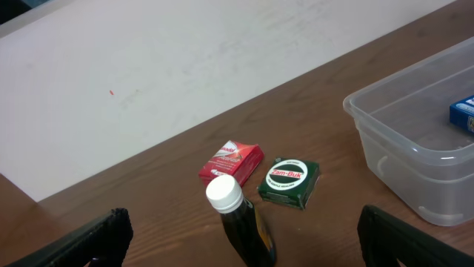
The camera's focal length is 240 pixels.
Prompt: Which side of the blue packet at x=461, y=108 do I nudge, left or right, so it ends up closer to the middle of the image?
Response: Right.

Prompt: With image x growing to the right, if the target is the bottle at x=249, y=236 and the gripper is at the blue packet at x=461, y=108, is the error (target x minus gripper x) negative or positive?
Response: Negative.

